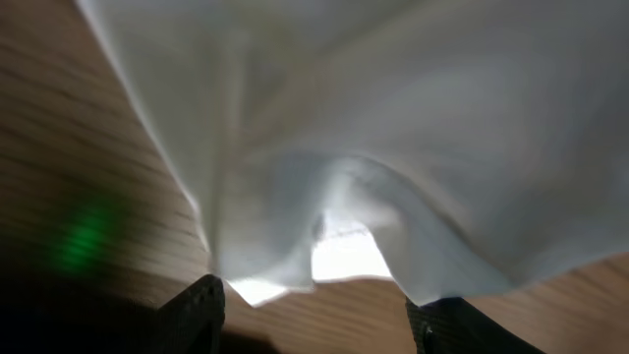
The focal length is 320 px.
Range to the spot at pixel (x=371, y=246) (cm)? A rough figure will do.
About 11 cm
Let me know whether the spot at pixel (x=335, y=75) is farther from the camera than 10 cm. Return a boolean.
False
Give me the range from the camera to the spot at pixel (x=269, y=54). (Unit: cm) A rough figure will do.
About 7 cm
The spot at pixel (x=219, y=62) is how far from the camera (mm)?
About 74 mm
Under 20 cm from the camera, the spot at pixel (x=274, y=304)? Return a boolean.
True
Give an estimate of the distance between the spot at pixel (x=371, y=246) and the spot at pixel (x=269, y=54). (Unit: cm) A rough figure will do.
About 7 cm
